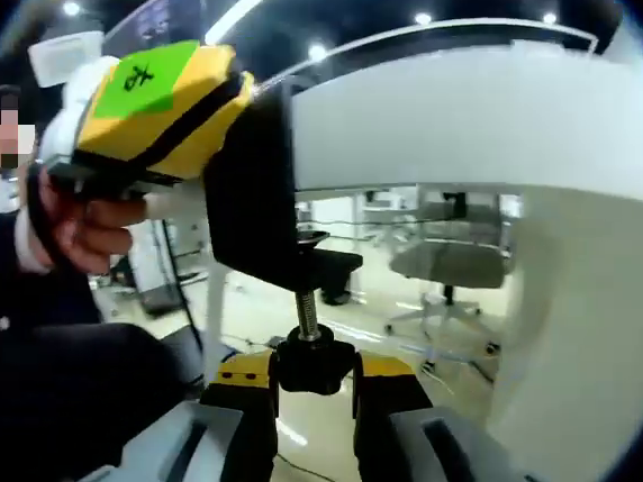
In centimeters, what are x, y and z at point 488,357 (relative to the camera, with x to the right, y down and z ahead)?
(71.1, 50.0, 73.3)

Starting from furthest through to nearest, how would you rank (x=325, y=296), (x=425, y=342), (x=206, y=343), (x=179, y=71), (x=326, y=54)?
1. (x=326, y=54)
2. (x=325, y=296)
3. (x=425, y=342)
4. (x=206, y=343)
5. (x=179, y=71)

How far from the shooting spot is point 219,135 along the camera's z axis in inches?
2.06

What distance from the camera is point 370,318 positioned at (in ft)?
4.160

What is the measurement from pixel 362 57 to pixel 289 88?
12.616 feet

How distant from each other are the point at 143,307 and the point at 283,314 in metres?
1.088

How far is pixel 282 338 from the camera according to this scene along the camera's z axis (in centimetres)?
114.9

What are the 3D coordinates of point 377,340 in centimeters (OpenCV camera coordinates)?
(26.8, 48.2, 104.9)

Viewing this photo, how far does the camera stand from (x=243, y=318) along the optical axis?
1.359 m

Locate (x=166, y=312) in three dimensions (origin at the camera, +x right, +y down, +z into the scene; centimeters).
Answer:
(-107.9, 50.8, 135.0)

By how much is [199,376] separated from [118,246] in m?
0.907

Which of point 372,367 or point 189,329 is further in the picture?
point 189,329

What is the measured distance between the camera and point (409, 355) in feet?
2.928

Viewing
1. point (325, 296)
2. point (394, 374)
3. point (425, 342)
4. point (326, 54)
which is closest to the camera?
point (394, 374)

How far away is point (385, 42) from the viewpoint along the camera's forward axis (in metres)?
2.316

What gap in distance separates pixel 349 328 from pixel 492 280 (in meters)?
0.763

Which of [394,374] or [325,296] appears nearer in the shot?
[394,374]

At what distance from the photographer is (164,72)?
3.1 centimetres

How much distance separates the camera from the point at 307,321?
0.308 ft

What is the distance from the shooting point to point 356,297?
155.1 centimetres

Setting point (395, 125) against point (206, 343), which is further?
point (206, 343)

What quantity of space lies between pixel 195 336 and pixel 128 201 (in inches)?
41.06

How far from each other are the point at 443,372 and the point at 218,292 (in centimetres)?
87.1
